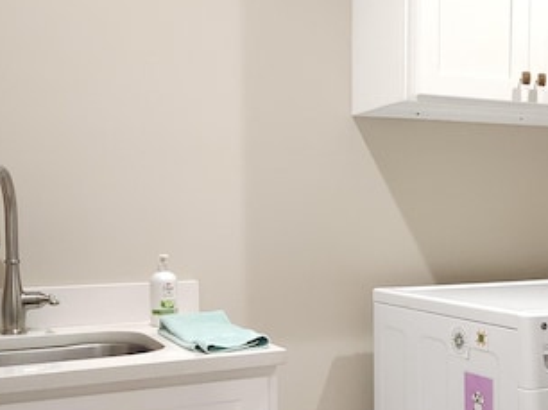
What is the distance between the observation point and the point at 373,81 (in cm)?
212

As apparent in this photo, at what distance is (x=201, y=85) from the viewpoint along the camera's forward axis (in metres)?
2.08

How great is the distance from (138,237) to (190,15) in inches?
24.0

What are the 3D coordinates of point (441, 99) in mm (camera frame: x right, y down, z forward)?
(439, -274, 1972)

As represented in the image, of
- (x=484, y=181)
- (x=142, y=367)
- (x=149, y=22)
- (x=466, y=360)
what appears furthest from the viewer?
(x=484, y=181)

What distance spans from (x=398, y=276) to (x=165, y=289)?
2.55 ft

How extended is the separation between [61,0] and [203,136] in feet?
1.58

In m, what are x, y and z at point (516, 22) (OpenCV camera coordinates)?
(0.65, -0.48, 2.02)

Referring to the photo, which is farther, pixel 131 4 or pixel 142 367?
pixel 131 4

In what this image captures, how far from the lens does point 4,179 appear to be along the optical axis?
1.72m

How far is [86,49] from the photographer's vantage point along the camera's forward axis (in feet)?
6.45

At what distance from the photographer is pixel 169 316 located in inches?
72.2

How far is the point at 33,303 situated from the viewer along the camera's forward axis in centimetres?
181

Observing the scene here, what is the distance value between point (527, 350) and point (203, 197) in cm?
96

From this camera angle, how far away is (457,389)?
1742 millimetres

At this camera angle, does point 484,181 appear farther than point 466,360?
Yes

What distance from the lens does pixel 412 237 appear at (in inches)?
91.3

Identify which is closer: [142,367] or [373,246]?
[142,367]

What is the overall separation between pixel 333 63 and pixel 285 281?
0.65m

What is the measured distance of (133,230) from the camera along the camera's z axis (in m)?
1.99

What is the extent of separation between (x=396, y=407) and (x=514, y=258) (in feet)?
2.49

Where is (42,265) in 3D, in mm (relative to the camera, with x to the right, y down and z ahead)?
(-575, 155, 1903)

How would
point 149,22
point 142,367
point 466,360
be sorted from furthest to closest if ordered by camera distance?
point 149,22 → point 466,360 → point 142,367
